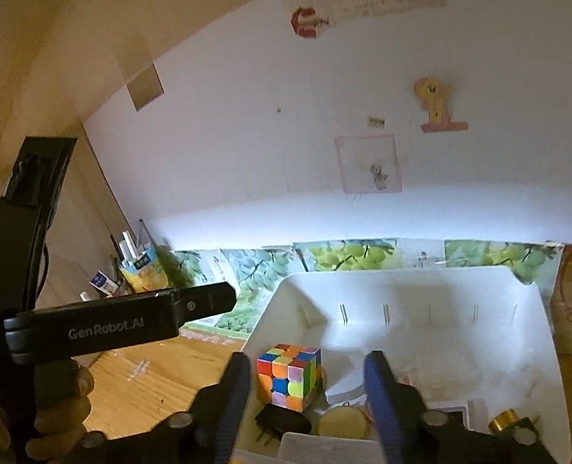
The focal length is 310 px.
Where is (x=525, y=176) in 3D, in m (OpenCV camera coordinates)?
(0.249, -0.070, 0.255)

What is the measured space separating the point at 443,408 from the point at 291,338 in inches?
8.54

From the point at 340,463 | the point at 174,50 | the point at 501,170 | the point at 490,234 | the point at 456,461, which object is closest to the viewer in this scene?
the point at 456,461

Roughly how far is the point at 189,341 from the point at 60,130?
1.660ft

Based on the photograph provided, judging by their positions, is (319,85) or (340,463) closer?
(340,463)

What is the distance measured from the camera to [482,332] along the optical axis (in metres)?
0.313

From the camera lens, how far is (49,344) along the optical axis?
0.300 feet

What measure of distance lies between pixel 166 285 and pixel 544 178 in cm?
66.4

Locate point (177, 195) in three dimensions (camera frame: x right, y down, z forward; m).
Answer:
(-0.191, -0.068, 0.529)

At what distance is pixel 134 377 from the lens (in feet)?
1.500

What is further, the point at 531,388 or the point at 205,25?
the point at 205,25

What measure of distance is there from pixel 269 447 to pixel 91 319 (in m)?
0.268

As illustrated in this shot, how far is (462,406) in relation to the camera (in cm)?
22.4

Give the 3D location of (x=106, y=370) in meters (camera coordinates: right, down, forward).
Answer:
(-0.363, 0.257, 0.499)

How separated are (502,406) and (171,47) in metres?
0.606

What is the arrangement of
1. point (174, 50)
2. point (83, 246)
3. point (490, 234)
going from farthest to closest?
point (83, 246), point (174, 50), point (490, 234)

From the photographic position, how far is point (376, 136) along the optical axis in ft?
1.064

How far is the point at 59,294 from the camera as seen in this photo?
0.496 m

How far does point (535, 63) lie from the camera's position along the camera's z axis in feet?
0.639

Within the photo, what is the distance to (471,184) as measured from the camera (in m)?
0.294

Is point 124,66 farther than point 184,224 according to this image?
No

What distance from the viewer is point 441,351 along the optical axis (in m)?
0.315

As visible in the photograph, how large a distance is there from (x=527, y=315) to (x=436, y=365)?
0.123 m
